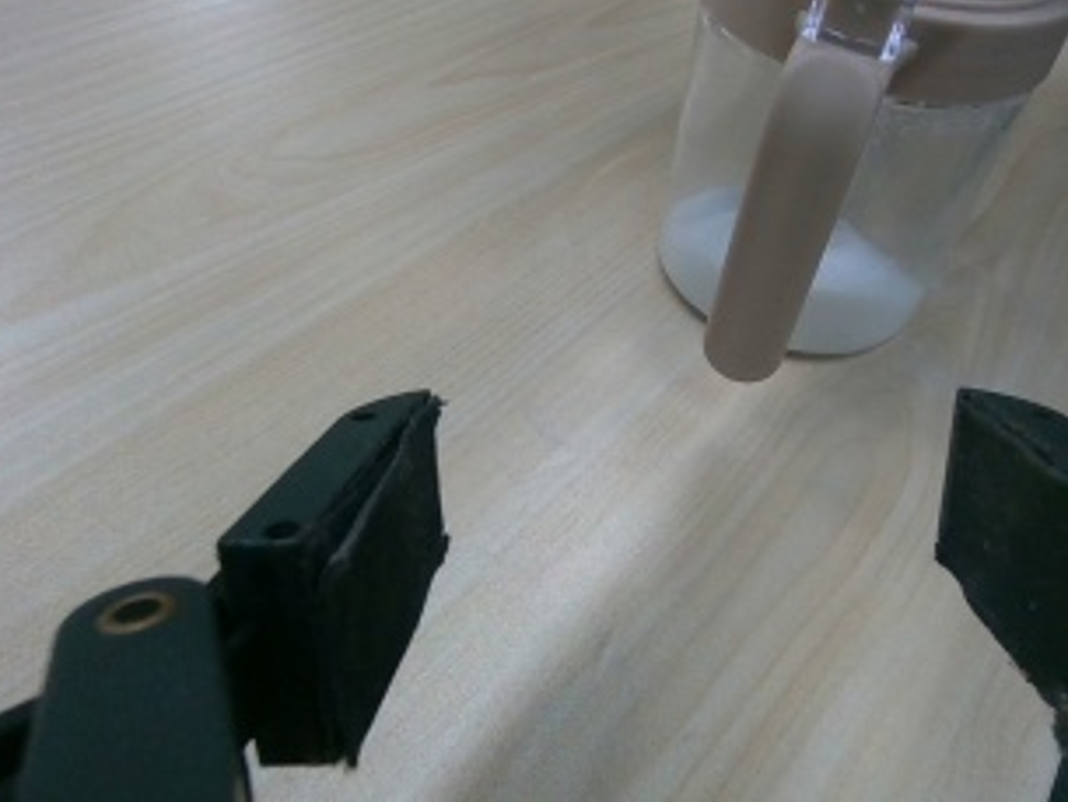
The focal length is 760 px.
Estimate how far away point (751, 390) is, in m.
0.20
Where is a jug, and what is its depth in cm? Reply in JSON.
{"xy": [873, 61], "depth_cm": 12.8}
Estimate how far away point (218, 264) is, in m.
0.20
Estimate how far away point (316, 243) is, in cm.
21.6
